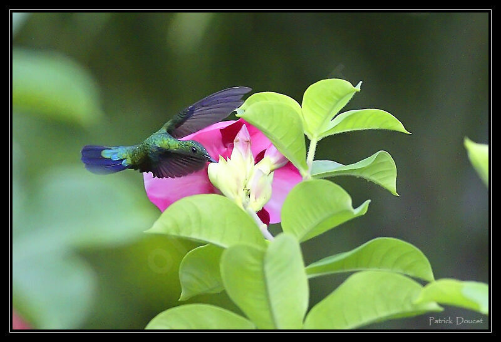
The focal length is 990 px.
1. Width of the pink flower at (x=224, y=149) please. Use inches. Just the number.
4.1
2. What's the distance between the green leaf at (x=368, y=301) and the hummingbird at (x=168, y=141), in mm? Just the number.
241
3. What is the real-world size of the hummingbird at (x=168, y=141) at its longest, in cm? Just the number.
12.9
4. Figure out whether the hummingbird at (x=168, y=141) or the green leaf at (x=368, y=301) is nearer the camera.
green leaf
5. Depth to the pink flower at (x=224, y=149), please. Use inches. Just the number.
26.8
